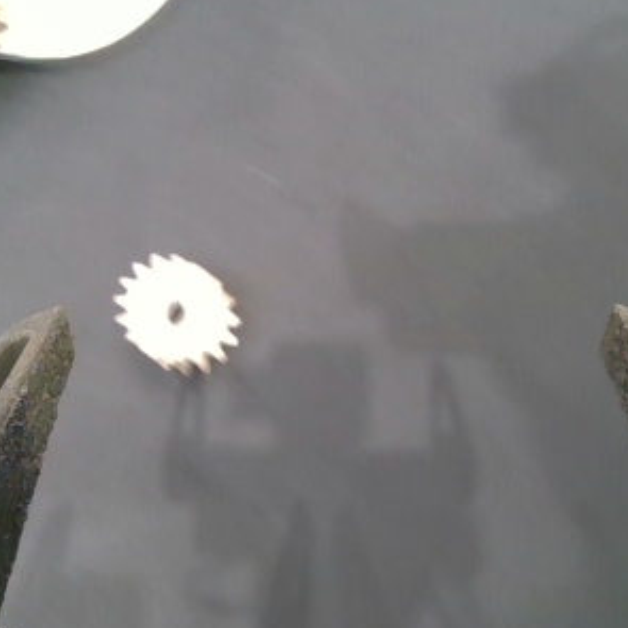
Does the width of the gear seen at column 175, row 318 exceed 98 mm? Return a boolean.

false

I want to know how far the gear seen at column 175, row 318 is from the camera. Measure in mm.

approximately 285 mm

